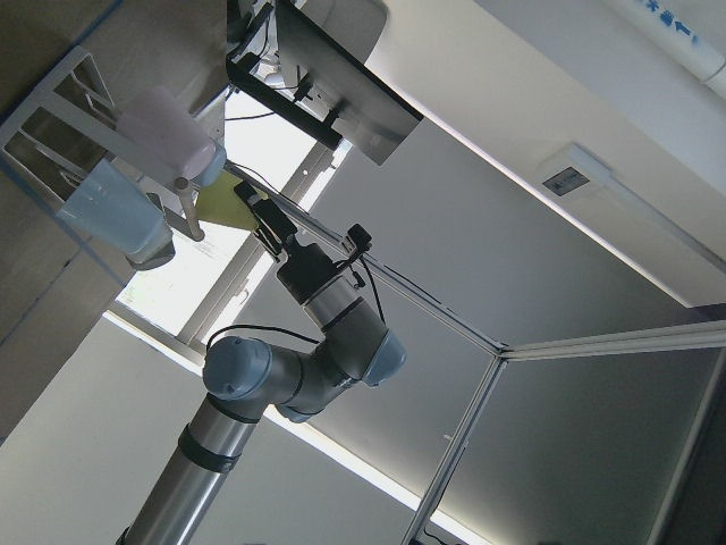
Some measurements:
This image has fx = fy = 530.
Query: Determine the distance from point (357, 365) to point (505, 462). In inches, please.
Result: My estimate is 87.2 in.
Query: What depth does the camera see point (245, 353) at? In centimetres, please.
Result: I'd estimate 59.8 cm.
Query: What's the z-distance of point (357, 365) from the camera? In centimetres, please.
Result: Roughly 70.7 cm.
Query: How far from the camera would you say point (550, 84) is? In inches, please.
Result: It's 87.2 in away.
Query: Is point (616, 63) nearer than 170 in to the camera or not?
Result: yes
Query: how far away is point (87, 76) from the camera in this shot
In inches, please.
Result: Depth: 22.9 in.
